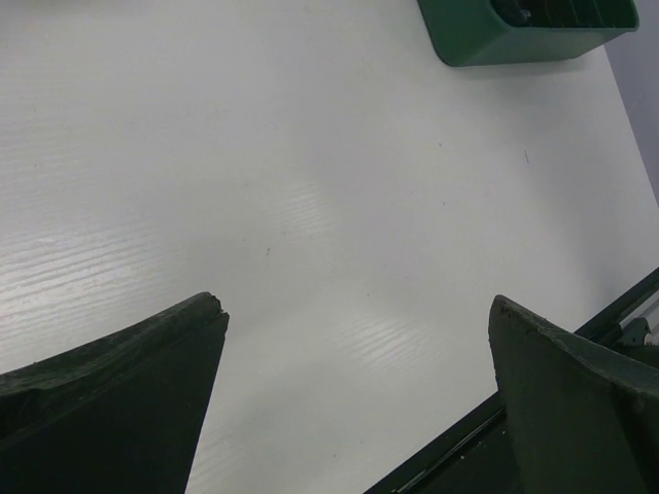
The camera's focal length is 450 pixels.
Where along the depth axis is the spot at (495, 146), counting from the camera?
Around 19.0 in.
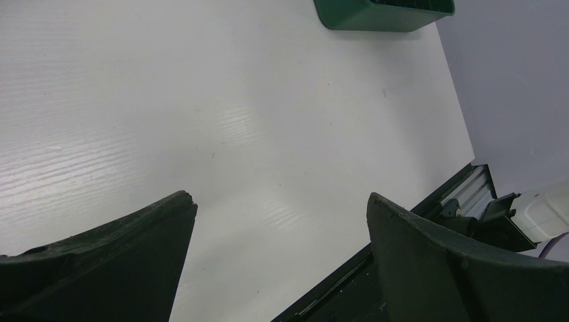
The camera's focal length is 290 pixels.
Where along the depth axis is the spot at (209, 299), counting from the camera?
Around 11.2 in.
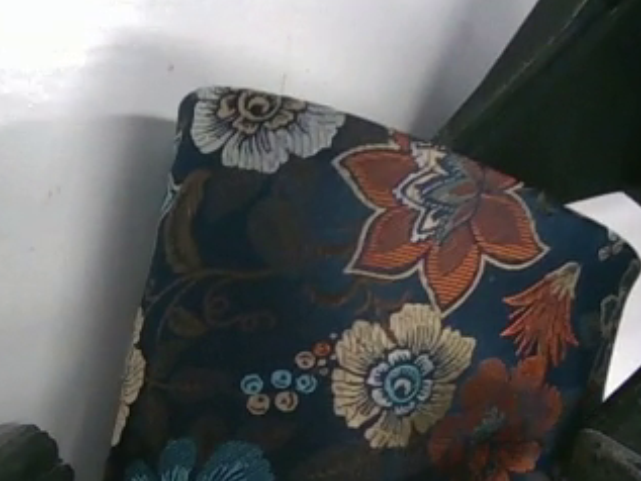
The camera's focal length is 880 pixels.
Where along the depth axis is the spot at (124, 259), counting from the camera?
Around 6.4 in.
